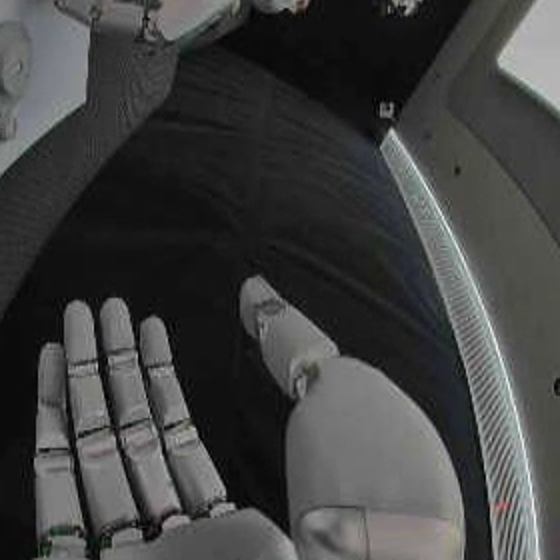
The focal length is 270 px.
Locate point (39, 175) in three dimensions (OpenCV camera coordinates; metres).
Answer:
(-0.261, -0.114, 0.221)

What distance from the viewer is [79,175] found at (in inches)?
12.60

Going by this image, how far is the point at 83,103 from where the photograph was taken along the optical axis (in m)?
0.266

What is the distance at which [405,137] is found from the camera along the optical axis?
2.874m

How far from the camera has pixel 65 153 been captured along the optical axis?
26.5cm

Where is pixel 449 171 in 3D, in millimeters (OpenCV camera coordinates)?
(1474, -816, 2117)

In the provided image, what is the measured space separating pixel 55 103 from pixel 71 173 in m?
0.108

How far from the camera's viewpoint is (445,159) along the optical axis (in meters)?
2.190

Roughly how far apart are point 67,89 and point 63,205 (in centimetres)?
13.3

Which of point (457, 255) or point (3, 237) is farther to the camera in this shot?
point (457, 255)

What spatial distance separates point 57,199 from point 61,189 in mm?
13

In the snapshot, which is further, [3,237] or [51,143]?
[51,143]

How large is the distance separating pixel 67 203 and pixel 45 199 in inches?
2.53

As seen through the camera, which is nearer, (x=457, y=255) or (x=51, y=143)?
(x=51, y=143)

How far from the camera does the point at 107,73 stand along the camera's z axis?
0.304 m

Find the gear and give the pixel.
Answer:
(3,69)

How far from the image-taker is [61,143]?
249mm

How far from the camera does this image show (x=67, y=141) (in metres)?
0.260
